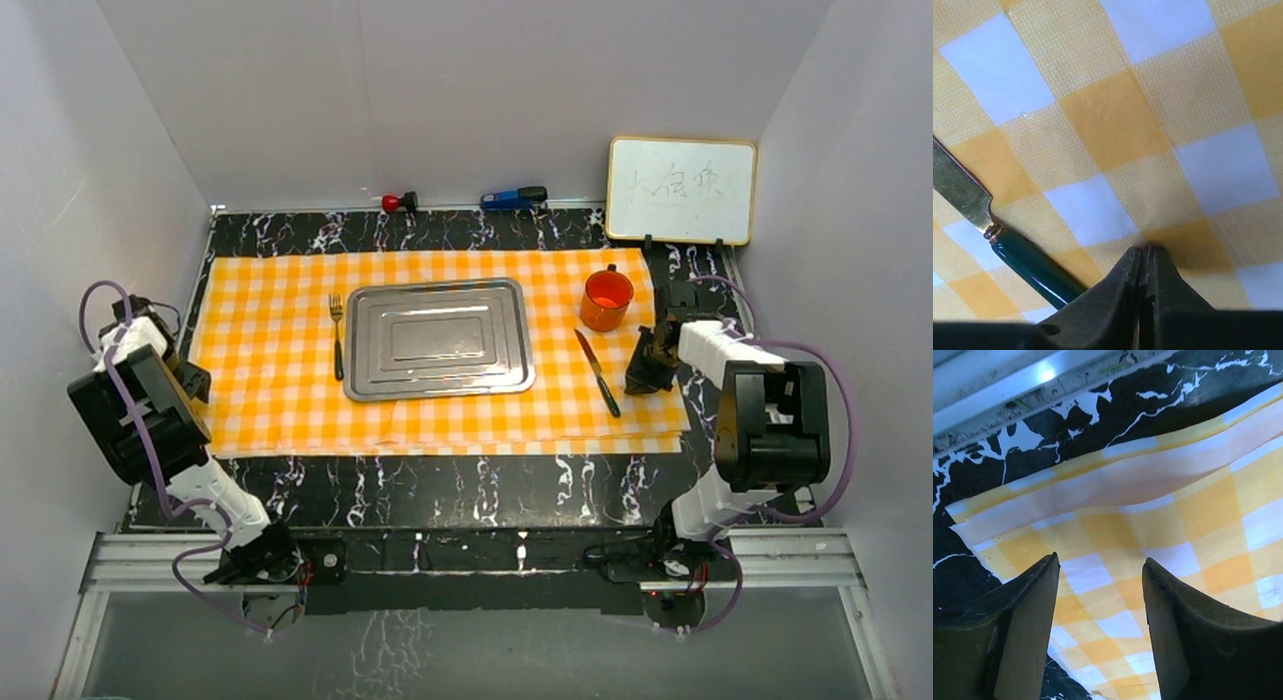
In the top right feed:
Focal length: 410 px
the cloth seen at (1268, 60) L/R of the gripper:
Right.
L/R offset from the fingertips to the table knife seen at (960, 209):
Left by 6.9 cm.
TCP approach distance the table knife seen at (960, 209):
1.6 cm.
